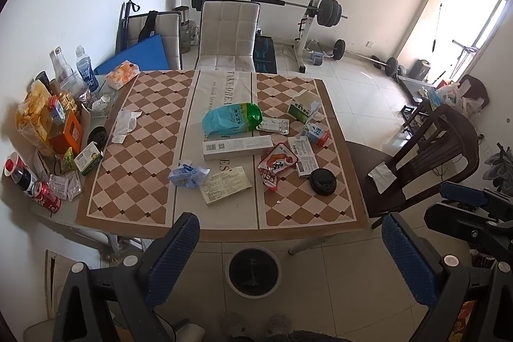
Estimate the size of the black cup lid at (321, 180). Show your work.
Real span ≈ 8.7 cm
Endpoints: (316, 168), (329, 195)
Apparent span = √((329 − 316)² + (195 − 168)²) = 30 px
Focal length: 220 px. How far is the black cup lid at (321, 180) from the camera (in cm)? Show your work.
Depth = focal length × real span / apparent span = 220 × 8.7 / 30 = 63.8 cm
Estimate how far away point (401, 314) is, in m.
1.006
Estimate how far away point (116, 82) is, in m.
0.640
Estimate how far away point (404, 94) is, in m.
2.683
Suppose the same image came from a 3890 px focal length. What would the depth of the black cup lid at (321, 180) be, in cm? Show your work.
Depth = focal length × real span / apparent span = 3890 × 8.7 / 30 = 1128.1 cm
